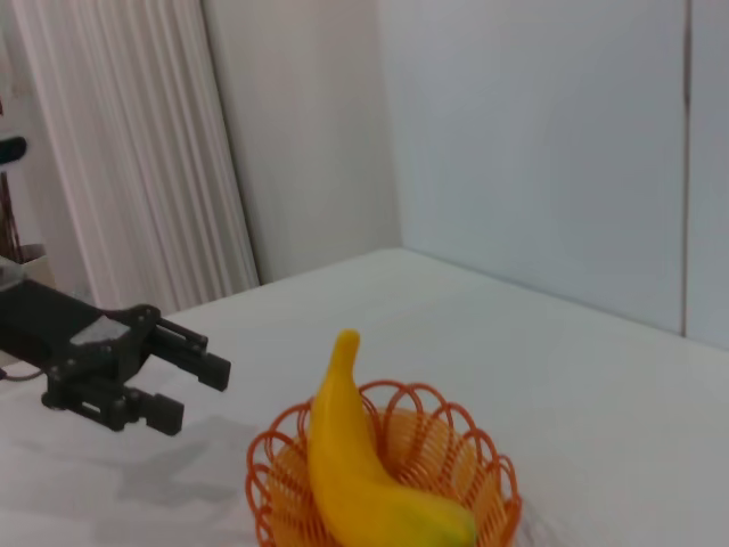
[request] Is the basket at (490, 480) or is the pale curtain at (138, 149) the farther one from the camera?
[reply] the pale curtain
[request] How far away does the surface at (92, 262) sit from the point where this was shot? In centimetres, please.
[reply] around 122.8 centimetres
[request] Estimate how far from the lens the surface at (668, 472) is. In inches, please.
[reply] around 14.3 inches
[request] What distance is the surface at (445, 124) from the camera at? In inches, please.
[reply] around 27.1 inches
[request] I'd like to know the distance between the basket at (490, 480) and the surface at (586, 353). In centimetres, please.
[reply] around 20.2 centimetres
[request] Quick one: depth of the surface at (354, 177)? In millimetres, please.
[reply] around 913 millimetres
